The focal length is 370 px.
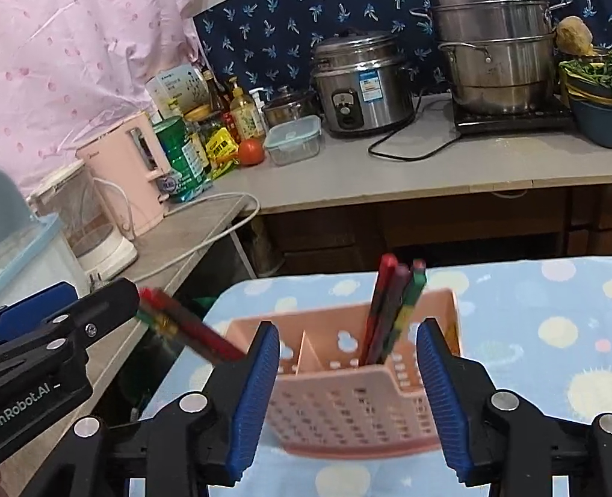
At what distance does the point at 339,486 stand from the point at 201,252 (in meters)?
0.46

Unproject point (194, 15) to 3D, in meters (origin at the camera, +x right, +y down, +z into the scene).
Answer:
(-0.432, -0.841, 1.130)

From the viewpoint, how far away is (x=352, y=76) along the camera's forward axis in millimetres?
832

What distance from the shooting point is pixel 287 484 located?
310mm

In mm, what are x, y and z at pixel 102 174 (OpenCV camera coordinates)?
(-434, -151, 693)

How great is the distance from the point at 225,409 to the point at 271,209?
689 mm

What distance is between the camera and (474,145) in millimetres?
717

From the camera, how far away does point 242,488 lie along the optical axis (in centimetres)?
31.8

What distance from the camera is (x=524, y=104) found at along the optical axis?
67.1cm

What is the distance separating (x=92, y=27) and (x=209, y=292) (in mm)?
800

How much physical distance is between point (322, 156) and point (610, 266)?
2.264 feet

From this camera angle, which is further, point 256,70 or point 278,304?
point 256,70

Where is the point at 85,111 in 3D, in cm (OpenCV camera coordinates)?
(-58.0, -34.3, 79.3)

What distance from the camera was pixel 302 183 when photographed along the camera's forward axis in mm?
795

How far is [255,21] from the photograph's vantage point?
108.6cm

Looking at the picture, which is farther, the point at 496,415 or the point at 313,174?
the point at 313,174

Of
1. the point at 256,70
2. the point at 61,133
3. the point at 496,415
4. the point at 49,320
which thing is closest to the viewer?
the point at 496,415

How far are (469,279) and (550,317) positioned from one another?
4.93 inches

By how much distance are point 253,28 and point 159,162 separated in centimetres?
66.8

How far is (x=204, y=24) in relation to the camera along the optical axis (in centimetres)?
113.8

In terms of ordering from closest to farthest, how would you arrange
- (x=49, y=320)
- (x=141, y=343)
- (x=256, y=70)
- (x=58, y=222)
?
1. (x=49, y=320)
2. (x=58, y=222)
3. (x=141, y=343)
4. (x=256, y=70)

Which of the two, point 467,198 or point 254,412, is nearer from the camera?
point 254,412

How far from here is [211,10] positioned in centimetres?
109.3
